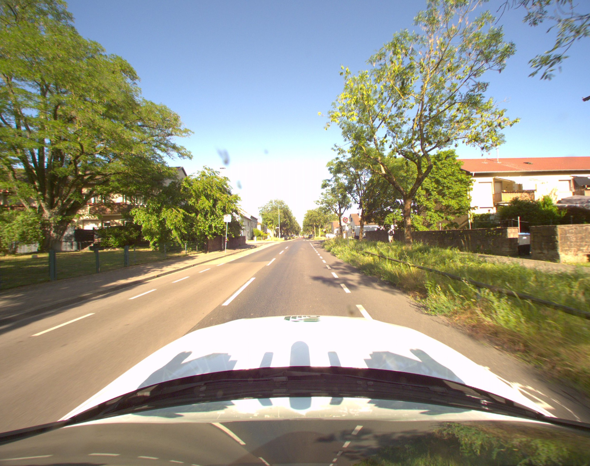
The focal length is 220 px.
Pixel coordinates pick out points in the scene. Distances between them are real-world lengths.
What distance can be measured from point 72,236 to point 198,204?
1093 cm

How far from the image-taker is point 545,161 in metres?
27.0

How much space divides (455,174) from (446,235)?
11.6m

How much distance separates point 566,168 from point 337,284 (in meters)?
34.3

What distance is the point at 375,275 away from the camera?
26.5 feet

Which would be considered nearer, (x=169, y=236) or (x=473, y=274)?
(x=473, y=274)

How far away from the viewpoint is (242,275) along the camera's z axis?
837 centimetres

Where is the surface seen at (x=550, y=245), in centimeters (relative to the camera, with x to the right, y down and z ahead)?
(977, 53, 857)

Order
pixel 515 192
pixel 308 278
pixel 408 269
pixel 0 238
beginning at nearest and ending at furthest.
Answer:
pixel 408 269
pixel 308 278
pixel 0 238
pixel 515 192

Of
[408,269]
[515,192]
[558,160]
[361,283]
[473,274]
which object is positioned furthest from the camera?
[558,160]

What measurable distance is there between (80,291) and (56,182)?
45.5ft

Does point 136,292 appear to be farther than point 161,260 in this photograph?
No

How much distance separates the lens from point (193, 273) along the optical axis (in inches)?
377

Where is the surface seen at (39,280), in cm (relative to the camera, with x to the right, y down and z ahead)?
(-895, 166, 760)

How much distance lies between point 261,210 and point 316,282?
58.3 meters

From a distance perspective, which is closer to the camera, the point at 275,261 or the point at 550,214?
the point at 275,261

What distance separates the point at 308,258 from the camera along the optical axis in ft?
43.2

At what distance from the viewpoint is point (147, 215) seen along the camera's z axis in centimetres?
1483

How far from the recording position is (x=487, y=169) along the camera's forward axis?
23.9 metres

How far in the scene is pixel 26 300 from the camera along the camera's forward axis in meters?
5.86

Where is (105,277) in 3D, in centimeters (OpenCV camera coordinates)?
(-778, 181, 887)

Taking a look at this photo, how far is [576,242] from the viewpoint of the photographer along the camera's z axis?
8384 millimetres

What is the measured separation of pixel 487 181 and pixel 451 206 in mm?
5068
